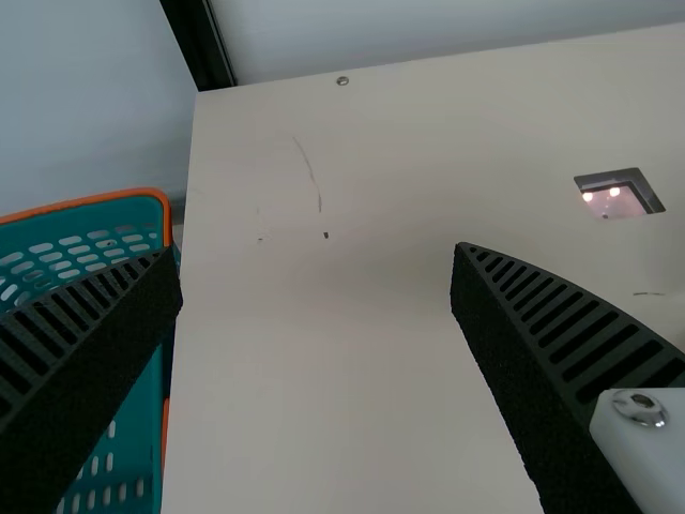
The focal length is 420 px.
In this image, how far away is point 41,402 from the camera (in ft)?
0.232

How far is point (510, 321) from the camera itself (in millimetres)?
85

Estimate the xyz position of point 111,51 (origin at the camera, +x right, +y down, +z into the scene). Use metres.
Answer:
(-0.259, -0.222, 0.463)

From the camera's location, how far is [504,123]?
418mm

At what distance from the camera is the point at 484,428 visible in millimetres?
279

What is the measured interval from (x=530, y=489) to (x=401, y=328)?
0.131m

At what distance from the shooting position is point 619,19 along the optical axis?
1.685 ft

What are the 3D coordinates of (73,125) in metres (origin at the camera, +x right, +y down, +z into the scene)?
(-0.350, -0.162, 0.537)

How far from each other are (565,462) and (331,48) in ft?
1.673

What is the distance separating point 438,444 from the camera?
0.904ft

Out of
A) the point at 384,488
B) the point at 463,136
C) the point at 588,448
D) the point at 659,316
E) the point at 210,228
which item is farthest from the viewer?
the point at 463,136

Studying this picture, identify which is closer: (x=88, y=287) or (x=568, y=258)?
(x=88, y=287)

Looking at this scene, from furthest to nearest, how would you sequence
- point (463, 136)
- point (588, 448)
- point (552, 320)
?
point (463, 136) → point (552, 320) → point (588, 448)

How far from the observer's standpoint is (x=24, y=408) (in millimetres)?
67

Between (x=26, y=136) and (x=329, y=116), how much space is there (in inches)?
16.12

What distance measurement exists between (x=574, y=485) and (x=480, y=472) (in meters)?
0.233

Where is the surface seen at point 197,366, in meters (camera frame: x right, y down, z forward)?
(-0.110, 0.088, 0.314)

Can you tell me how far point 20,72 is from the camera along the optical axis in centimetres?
46.7

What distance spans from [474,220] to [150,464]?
0.451 metres

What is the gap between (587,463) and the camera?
6.1 centimetres

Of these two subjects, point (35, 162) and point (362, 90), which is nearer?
point (362, 90)

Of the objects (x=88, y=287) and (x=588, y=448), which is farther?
(x=88, y=287)

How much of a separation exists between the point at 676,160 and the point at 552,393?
42.8cm
